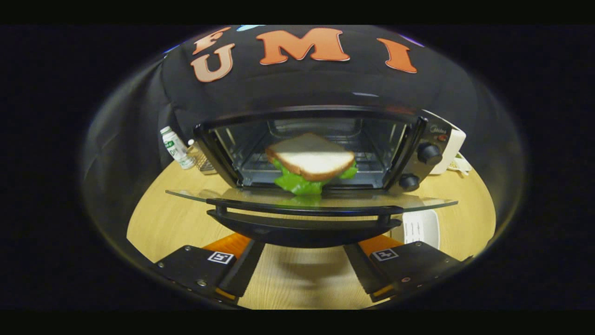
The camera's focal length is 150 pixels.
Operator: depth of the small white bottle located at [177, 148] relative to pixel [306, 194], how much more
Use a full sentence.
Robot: Relative to pixel [306, 194], the small white bottle located at [177, 148] is further back by 14.2 cm.
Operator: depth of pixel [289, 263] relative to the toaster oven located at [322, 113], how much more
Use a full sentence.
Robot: Relative to the toaster oven located at [322, 113], pixel [289, 263] is further back by 5.3 cm.
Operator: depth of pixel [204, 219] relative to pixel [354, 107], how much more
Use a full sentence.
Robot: Relative to pixel [354, 107], pixel [204, 219] is further back by 13.2 cm.
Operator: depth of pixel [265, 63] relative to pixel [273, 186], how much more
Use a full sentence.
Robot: Relative to pixel [273, 186], pixel [265, 63] is further back by 14.7 cm.
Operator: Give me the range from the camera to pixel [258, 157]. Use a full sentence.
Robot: Pixel [258, 157] is at a depth of 33.5 cm.
